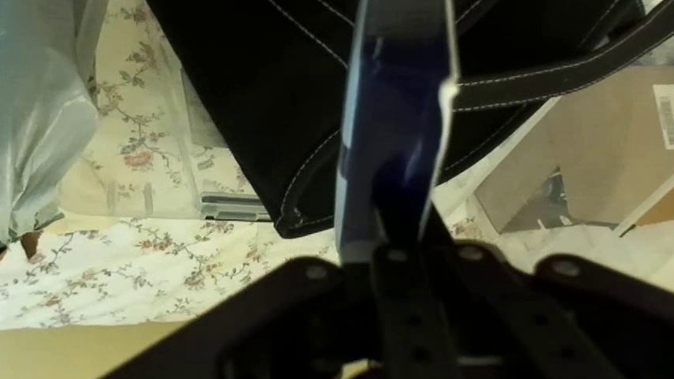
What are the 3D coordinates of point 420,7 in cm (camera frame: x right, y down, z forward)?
(1.7, -3.8, 12.1)

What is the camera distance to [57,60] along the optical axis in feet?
0.94

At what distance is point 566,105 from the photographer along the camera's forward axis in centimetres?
87.1

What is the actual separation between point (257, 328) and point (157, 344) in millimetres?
17

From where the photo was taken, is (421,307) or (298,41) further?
(298,41)

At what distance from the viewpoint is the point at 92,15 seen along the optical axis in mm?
307

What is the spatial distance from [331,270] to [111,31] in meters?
0.57

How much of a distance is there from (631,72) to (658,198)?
0.619ft

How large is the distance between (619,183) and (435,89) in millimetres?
771

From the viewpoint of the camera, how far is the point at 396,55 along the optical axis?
11.7cm

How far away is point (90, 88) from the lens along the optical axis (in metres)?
0.30

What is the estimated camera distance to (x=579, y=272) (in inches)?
4.81

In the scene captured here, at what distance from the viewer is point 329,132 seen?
39.3cm

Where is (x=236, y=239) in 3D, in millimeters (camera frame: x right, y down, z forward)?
(-164, 82, 936)

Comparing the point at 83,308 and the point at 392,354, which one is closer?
the point at 392,354

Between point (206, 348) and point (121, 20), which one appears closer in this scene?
point (206, 348)

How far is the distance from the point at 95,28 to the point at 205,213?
206mm

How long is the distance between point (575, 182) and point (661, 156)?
0.12 metres

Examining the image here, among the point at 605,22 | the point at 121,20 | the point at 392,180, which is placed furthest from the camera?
the point at 121,20

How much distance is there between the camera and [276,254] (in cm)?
100.7

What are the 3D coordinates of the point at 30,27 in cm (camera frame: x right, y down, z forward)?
(-15.6, -8.3, 28.2)

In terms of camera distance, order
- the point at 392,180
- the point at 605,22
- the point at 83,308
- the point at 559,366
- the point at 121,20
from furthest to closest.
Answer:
the point at 83,308
the point at 121,20
the point at 605,22
the point at 392,180
the point at 559,366

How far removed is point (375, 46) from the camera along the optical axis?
118 millimetres
